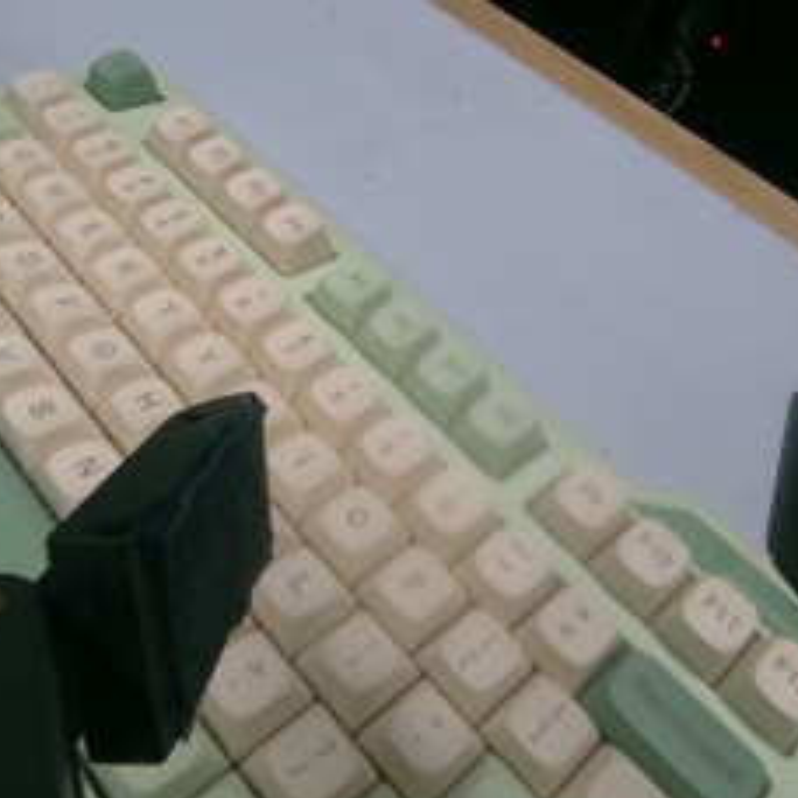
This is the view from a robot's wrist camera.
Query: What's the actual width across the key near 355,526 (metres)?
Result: 0.016 metres.
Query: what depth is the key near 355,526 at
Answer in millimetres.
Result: 163 millimetres.
